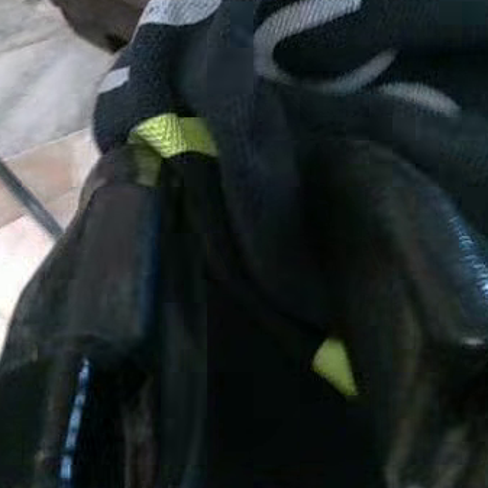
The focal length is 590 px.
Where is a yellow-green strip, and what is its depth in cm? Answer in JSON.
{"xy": [175, 136], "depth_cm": 8.6}
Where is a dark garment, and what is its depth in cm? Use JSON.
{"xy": [393, 35], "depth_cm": 10.1}
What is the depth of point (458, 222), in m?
0.066
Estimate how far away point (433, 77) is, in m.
0.102
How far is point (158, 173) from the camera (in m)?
0.079
